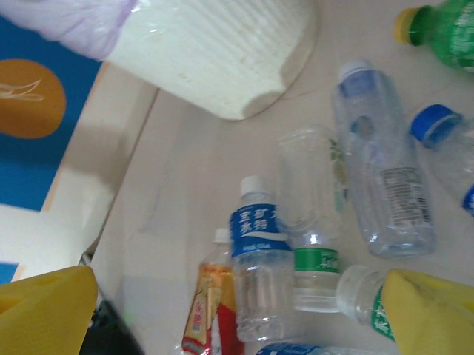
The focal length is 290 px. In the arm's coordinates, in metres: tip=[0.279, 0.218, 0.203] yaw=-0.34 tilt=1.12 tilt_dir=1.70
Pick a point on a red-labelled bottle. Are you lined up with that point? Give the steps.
Red-labelled bottle: pixel (207, 318)
Going straight down, the gripper lands at: (413, 305)
Gap right in the image ≈ -0.172 m
Gap up in the image ≈ -0.008 m
Image right, in the arm's axes = (cos(yaw), sin(yaw)) = (cos(-0.34), sin(-0.34)) = (0.943, -0.333)
Image up, in the arm's axes = (-sin(yaw), cos(yaw)) = (0.333, 0.943)
Move = gap right * image right + gap up * image up = -0.172 * (0.943, -0.333) + (-0.008) * (0.333, 0.943) = (-0.165, 0.050) m
Goal = tip + move = (0.279, 0.218) + (-0.165, 0.050) = (0.114, 0.268) m
Distance to move = sqrt((-0.165)^2 + 0.050^2) = 0.172 m
Lined up (within 0.02 m)? 0.172 >= 0.02, so no
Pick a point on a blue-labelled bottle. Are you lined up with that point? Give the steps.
Blue-labelled bottle: pixel (255, 266)
Going straight down, the gripper lands at: (413, 305)
Gap right in the image ≈ -0.107 m
Gap up in the image ≈ 0.034 m
Image right, in the arm's axes = (cos(yaw), sin(yaw)) = (cos(-0.34), sin(-0.34)) = (0.943, -0.333)
Image up, in the arm's axes = (-sin(yaw), cos(yaw)) = (0.333, 0.943)
Move = gap right * image right + gap up * image up = -0.107 * (0.943, -0.333) + 0.034 * (0.333, 0.943) = (-0.090, 0.068) m
Goal = tip + move = (0.279, 0.218) + (-0.090, 0.068) = (0.189, 0.286) m
Distance to move = sqrt((-0.090)^2 + 0.068^2) = 0.113 m
Lined up (within 0.02 m)? 0.113 >= 0.02, so no
